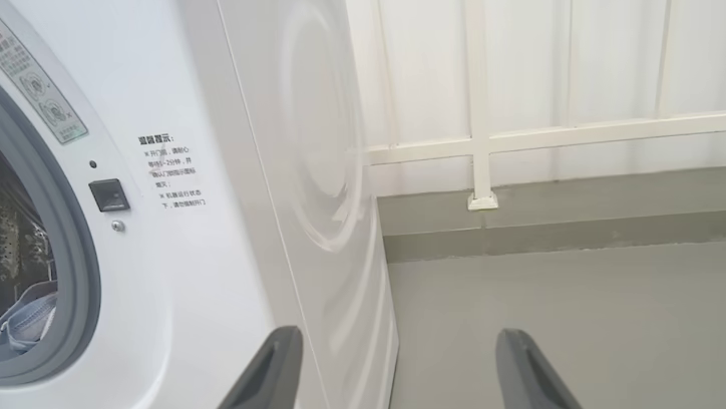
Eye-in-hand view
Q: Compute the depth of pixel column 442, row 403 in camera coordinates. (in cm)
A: 68.8
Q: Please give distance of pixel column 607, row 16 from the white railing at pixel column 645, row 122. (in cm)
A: 22.0
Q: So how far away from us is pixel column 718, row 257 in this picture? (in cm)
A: 88.7
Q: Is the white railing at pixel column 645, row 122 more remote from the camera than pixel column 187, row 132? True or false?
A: true
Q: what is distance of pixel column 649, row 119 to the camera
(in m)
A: 0.989
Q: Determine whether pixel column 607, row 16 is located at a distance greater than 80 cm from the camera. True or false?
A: true
